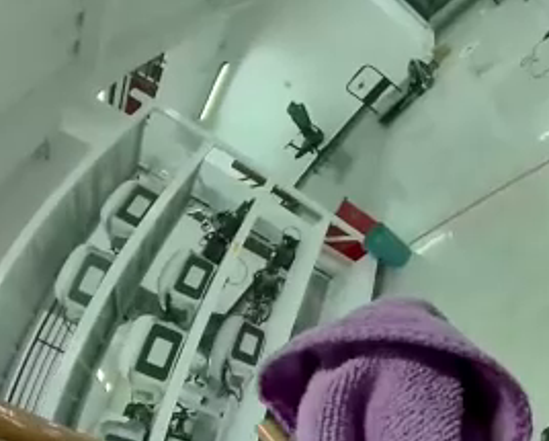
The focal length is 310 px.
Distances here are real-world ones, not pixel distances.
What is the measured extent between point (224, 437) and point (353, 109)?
4.93m

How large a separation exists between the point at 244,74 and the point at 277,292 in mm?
4299

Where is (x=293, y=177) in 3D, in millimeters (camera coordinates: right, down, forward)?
(337, -784, 5925)

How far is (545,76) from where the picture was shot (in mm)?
1723

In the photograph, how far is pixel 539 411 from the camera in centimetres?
61.6

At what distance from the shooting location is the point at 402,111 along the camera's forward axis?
157.54 inches

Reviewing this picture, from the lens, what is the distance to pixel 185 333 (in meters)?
1.41

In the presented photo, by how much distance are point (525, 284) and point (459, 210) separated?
2.656 ft

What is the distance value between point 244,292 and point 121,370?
0.98 m

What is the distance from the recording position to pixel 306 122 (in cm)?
533.7

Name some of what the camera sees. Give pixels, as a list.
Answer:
- purple terry cloth (400, 419)

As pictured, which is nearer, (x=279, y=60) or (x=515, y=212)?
(x=515, y=212)

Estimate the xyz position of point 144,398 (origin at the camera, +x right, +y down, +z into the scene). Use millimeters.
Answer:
(-621, 721, 1250)

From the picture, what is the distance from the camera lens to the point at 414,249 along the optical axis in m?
1.92

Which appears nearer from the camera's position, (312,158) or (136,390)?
(136,390)

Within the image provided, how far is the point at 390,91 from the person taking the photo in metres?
4.22

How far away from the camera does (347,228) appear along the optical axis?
210.6 centimetres

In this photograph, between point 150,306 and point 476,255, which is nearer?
point 476,255
